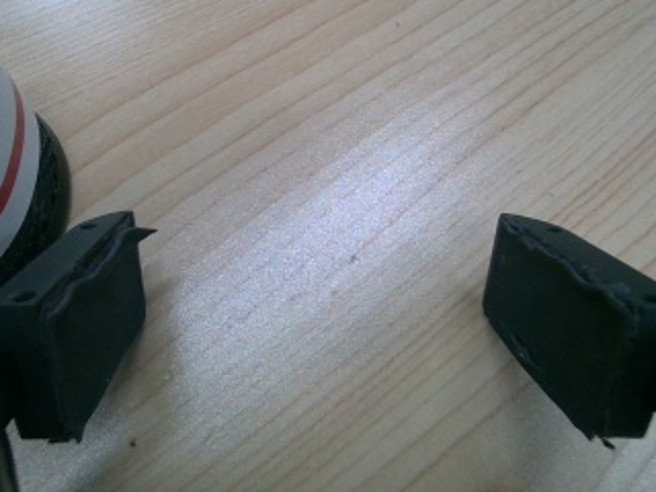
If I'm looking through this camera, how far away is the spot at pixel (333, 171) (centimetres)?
11.9 centimetres.
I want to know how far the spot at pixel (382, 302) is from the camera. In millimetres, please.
105 millimetres.
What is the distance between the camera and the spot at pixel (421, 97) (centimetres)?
13.3 centimetres.
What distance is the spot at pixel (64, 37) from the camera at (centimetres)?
13.1 centimetres.
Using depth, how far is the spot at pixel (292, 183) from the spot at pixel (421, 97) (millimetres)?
48 millimetres.
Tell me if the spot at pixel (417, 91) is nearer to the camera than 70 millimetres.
No.
